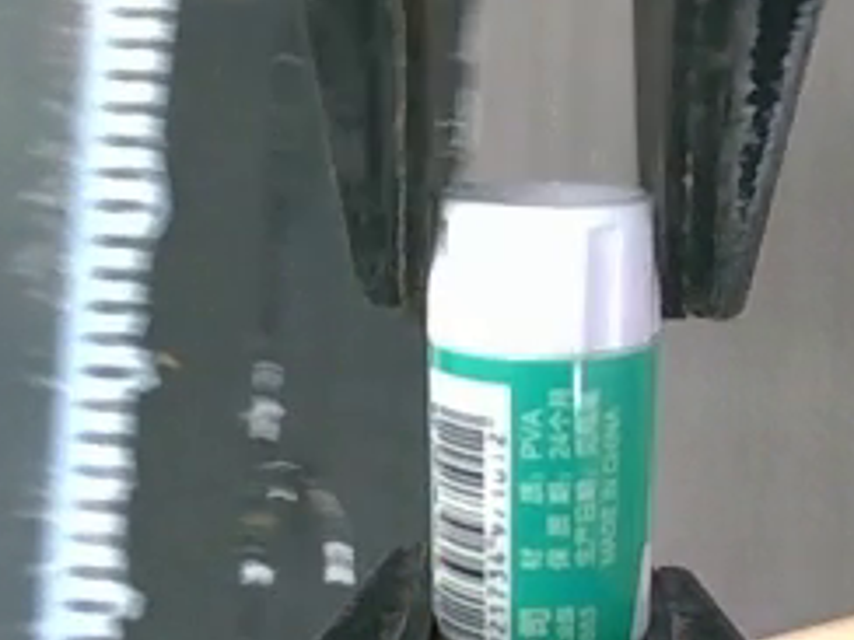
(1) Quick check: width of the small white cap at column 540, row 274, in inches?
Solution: 0.7 inches
